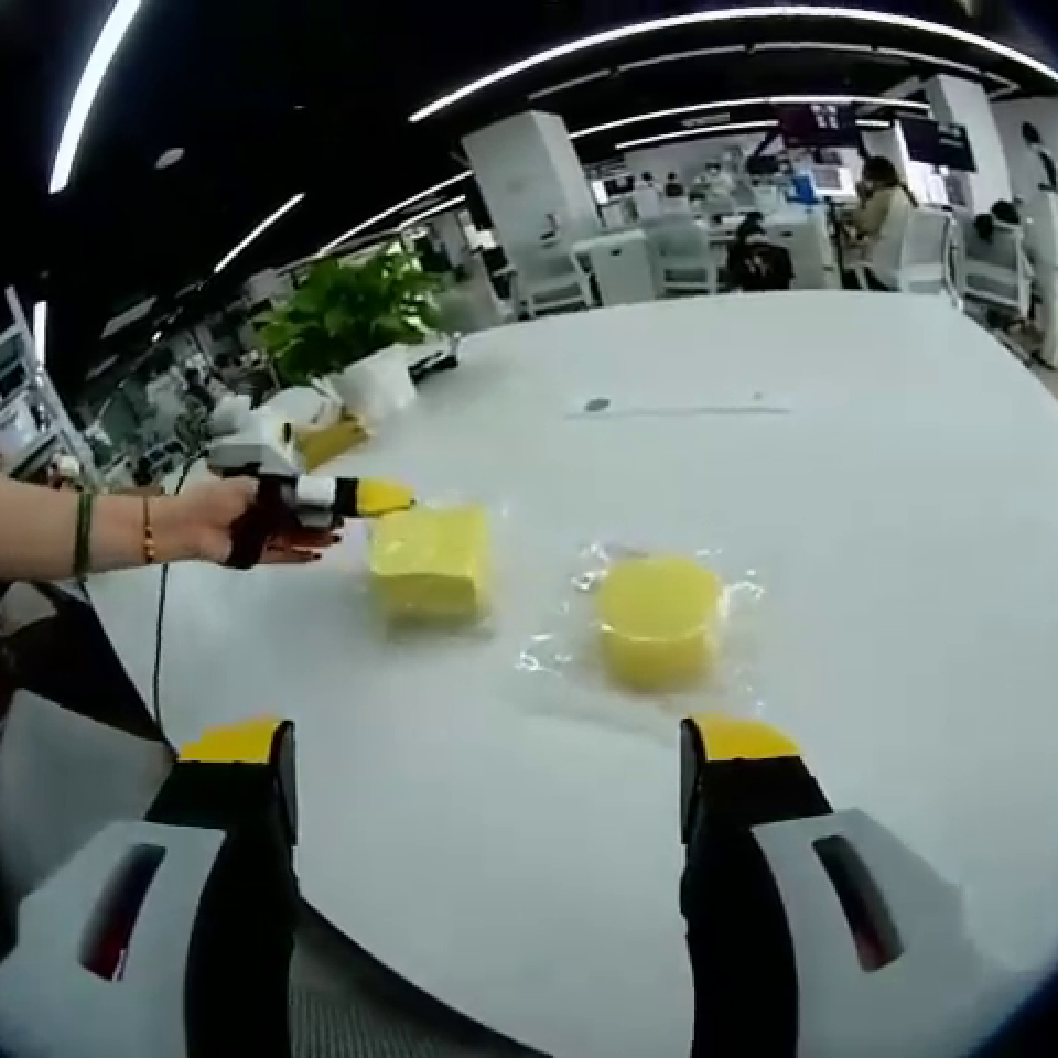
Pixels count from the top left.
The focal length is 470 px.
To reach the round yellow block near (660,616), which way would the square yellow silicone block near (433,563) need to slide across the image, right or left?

right

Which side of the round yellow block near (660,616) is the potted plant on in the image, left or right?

left

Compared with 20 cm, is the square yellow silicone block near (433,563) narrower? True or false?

True.

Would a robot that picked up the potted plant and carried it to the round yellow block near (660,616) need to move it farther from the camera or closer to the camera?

closer

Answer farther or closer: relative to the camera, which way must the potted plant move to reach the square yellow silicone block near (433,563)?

closer

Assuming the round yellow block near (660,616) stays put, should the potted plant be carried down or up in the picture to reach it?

down

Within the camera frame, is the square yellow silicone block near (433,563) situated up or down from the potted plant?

down

